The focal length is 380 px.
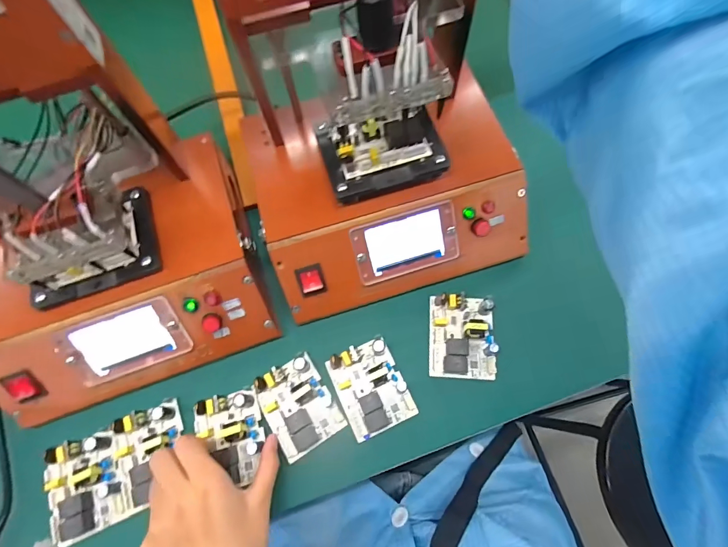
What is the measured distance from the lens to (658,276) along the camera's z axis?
0.547 feet

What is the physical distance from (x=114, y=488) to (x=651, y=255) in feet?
1.409

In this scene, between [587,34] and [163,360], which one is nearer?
[587,34]

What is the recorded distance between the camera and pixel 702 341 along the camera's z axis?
6.23 inches

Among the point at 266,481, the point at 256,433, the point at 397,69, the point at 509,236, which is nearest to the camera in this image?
the point at 397,69

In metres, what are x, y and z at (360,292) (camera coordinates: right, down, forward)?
(-0.003, 0.018, 0.382)

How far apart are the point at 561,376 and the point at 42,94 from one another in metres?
0.512

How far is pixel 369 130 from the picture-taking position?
1.130 ft

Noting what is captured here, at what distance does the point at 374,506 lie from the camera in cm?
43.4

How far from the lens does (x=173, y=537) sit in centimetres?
26.9

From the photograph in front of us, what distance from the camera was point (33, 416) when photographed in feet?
1.175

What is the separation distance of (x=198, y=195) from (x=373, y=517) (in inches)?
15.24

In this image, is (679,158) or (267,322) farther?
(267,322)

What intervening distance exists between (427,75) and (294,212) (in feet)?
0.532

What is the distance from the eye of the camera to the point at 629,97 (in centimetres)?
16.4

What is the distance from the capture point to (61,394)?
35.4 cm

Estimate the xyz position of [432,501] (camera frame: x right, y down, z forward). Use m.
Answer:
(0.075, 0.250, 0.422)

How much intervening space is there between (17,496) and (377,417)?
0.327 m

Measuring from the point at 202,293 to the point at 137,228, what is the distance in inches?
3.33

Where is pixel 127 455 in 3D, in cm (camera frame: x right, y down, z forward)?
(-21.6, 16.6, 35.1)

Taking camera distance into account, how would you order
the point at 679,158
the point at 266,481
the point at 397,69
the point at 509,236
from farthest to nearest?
the point at 509,236
the point at 266,481
the point at 397,69
the point at 679,158

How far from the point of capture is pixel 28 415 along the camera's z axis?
14.03 inches
